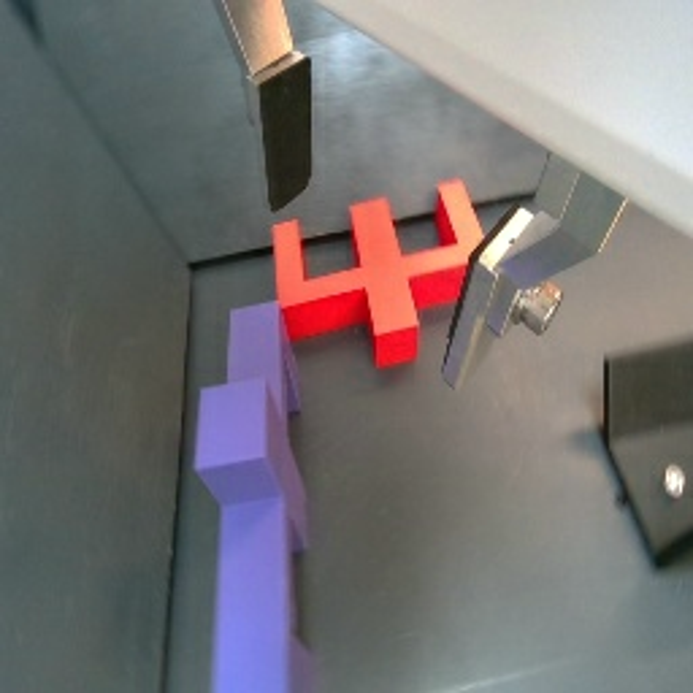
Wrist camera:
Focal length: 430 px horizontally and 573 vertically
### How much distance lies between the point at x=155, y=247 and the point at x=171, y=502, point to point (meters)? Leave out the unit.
0.159

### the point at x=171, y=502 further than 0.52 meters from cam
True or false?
false

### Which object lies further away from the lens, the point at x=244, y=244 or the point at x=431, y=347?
point at x=244, y=244

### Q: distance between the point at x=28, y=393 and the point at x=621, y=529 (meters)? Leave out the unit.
0.341

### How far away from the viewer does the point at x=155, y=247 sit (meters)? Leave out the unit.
0.341

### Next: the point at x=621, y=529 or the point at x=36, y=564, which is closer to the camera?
point at x=36, y=564

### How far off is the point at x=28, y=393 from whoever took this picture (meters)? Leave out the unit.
0.232

